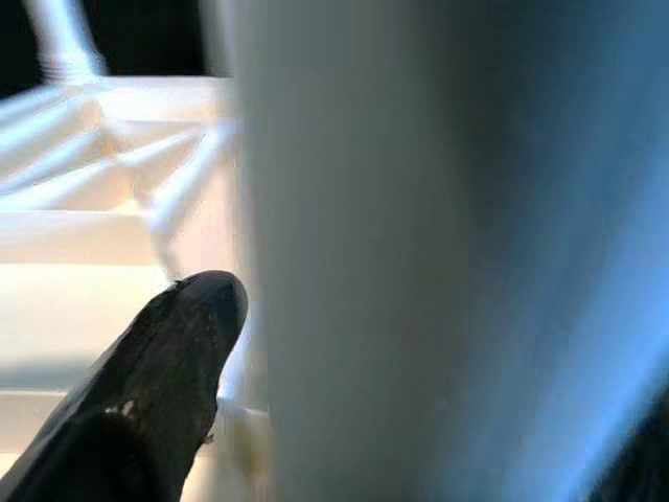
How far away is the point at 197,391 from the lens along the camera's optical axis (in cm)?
7.0

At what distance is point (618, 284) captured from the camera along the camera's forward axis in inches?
1.86

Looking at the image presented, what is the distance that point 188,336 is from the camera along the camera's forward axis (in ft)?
0.218

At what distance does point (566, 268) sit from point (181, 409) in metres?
0.058

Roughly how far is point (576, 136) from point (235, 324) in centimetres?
6.6

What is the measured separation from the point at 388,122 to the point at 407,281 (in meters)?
0.020

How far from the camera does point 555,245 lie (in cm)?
4.6

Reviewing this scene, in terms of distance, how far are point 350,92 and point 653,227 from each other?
0.038 metres

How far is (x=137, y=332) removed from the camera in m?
0.069

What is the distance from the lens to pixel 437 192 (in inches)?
1.89

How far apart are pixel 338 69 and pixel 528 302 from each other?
0.039 m

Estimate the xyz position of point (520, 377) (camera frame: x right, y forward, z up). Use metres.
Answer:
(0.026, 0.060, -0.019)

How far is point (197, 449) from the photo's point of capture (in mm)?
80

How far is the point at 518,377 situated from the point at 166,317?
0.053 metres

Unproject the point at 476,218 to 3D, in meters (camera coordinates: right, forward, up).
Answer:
(0.016, 0.046, 0.003)

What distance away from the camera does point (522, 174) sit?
0.043 metres

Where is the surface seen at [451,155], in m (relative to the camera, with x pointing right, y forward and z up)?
(0.013, 0.045, 0.010)

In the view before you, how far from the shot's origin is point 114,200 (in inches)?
10.83
